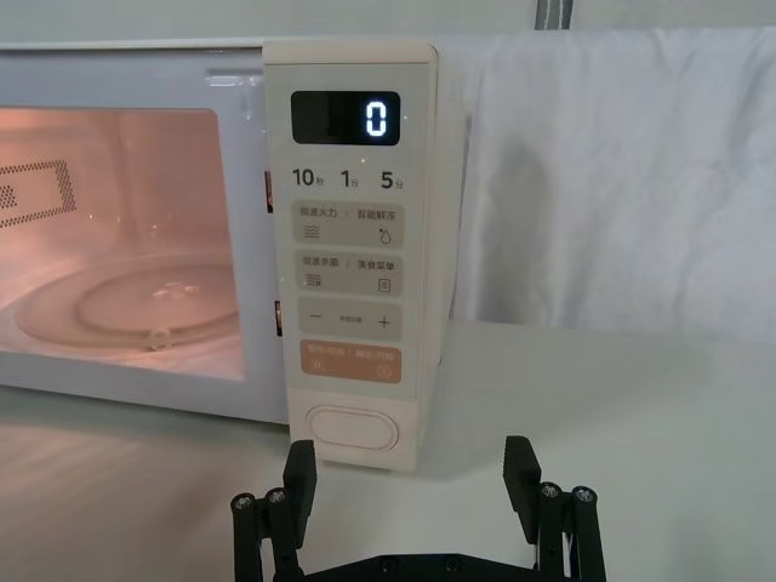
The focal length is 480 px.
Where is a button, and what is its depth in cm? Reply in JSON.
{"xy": [335, 424], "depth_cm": 29.2}
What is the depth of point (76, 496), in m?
0.288
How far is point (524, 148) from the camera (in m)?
0.538
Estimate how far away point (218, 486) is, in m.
0.298
